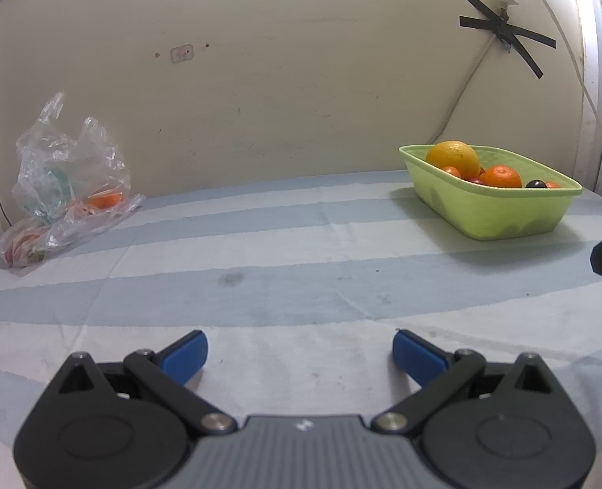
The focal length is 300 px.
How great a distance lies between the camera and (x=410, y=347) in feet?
0.387

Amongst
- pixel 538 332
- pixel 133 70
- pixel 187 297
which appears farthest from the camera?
pixel 133 70

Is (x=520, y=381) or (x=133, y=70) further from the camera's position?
(x=133, y=70)

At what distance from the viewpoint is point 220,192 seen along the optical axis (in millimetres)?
415

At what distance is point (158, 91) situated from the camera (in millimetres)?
364

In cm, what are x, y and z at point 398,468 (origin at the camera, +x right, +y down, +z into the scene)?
(1.8, 4.0, 4.0)

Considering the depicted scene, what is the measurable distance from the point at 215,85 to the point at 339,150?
20.9cm

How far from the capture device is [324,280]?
207 mm

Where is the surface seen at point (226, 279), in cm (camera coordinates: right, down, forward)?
(-5.7, 2.6, 22.0)

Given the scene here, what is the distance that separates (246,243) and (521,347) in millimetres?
231

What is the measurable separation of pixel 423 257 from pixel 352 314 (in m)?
0.082

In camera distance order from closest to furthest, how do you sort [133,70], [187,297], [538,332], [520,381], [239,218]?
[520,381]
[538,332]
[187,297]
[239,218]
[133,70]

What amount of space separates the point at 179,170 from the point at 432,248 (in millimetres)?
381

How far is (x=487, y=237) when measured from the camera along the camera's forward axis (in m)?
0.222

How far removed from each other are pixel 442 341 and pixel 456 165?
0.678ft

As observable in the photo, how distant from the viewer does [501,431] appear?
0.043m

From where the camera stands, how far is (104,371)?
0.249 ft

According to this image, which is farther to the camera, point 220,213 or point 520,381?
point 220,213

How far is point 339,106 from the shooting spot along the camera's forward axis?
0.395 metres

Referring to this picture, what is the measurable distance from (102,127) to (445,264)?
18.81 inches

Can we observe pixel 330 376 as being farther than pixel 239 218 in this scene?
No

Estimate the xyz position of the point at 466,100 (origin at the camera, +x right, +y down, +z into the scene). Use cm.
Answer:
(26.3, -23.6, 38.3)

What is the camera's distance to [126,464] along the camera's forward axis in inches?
1.45
